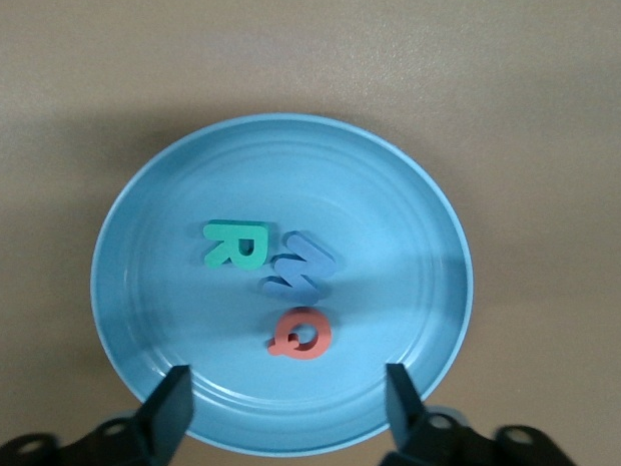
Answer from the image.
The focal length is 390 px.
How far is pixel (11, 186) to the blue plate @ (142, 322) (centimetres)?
9.8
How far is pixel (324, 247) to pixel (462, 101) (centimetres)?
10.5
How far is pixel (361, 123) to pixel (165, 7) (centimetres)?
10.8
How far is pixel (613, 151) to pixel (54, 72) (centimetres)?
29.3
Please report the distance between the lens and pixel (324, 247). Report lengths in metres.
0.214
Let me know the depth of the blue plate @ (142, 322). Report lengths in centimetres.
21.7
